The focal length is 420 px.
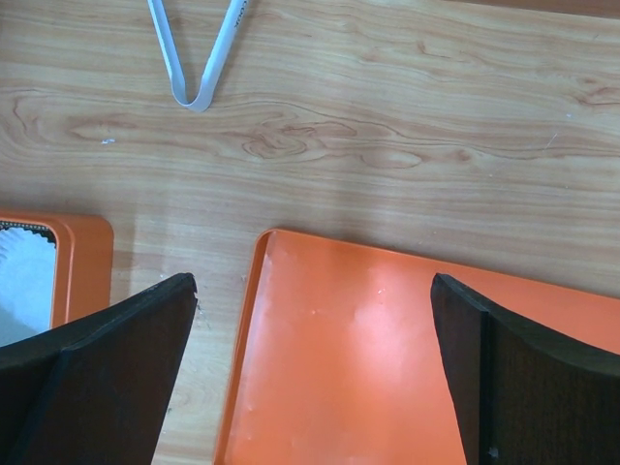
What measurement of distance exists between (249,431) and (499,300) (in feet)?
0.696

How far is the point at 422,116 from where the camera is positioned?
0.979 ft

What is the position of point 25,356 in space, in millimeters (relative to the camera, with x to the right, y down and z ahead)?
(-52, 23, 78)

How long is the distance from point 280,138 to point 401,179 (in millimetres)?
93

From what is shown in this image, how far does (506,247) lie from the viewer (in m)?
0.302

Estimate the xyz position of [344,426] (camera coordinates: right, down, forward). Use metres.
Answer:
(0.026, 0.147, 0.315)

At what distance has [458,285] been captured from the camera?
0.127 meters

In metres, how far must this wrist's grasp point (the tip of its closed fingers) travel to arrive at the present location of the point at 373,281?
0.165

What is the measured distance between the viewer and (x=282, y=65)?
300mm

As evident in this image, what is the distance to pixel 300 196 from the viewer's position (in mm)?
305

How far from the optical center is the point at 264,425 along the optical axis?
31.7 centimetres

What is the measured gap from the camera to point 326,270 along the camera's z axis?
0.308 meters

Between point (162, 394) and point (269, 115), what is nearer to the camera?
point (162, 394)

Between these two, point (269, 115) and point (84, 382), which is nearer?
point (84, 382)

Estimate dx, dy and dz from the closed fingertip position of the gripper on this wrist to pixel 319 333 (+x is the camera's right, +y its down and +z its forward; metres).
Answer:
(0.006, 0.057, 0.162)

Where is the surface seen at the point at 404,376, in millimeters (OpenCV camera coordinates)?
(71, 108, 311)

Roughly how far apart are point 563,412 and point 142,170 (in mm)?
302

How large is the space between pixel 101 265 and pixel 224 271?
0.085 metres

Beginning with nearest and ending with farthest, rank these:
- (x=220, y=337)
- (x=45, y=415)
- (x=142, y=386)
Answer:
1. (x=45, y=415)
2. (x=142, y=386)
3. (x=220, y=337)

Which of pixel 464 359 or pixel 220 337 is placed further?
pixel 220 337

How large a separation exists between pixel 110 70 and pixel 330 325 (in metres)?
0.245

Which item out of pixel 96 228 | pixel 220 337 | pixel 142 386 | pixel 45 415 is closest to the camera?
pixel 45 415

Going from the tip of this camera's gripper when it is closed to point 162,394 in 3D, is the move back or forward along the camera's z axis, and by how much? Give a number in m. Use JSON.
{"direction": "back", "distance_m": 0.026}

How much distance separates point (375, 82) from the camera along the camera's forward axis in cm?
29.8

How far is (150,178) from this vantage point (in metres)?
0.309

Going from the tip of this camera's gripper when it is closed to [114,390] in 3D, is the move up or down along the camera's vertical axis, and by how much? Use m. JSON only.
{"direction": "down", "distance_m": 0.017}

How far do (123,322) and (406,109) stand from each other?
0.254m
